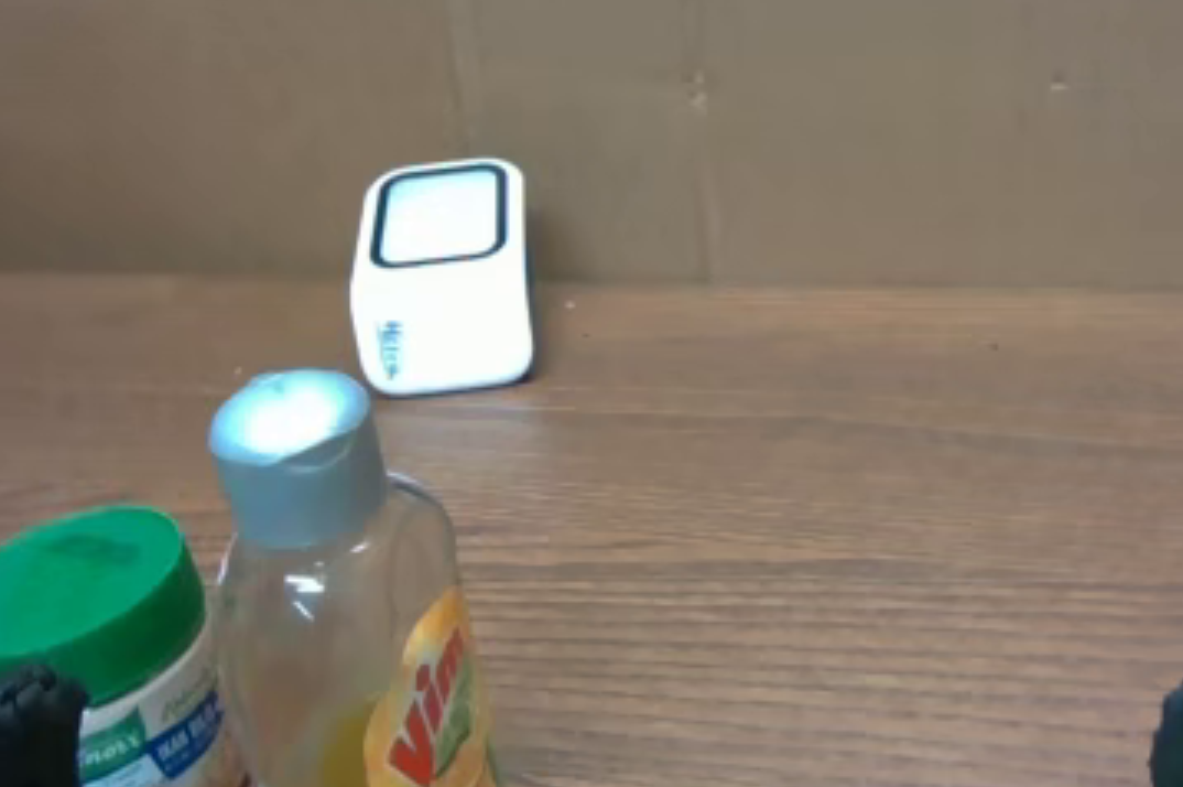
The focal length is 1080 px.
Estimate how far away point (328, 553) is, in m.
0.210
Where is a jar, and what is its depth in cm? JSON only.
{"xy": [77, 600], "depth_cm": 29.0}
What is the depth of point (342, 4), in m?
0.653
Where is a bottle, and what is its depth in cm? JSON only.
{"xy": [358, 702], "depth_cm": 21.6}
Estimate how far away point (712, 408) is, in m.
0.517
